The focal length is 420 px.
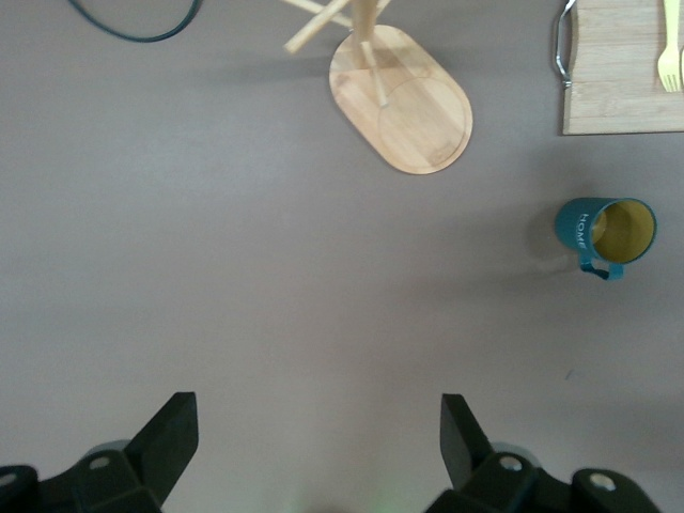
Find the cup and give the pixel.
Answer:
[609,233]

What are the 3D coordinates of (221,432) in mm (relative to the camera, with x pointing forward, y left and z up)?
(664, 199, -276)

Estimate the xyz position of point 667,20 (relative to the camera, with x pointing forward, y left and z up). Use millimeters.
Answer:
(528, -411, 307)

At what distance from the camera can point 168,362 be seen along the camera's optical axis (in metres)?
0.64

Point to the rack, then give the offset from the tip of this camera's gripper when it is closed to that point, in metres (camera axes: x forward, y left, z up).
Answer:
(412, 102), offset (0.396, -0.101, 0.278)

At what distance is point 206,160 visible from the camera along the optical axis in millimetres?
589

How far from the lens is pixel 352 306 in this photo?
623mm

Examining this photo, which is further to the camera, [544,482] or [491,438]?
[491,438]

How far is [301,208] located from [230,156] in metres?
0.12

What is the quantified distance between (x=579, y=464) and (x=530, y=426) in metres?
0.11

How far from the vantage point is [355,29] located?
42.5cm

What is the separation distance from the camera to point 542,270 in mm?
609

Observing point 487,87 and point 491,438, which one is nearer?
point 487,87

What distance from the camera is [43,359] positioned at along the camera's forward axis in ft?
2.12

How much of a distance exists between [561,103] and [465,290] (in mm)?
291

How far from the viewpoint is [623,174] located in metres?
0.58

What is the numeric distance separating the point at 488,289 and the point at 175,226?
18.56 inches

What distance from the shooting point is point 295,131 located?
1.903 feet

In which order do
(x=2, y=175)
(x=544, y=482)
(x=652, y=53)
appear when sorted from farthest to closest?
1. (x=2, y=175)
2. (x=652, y=53)
3. (x=544, y=482)
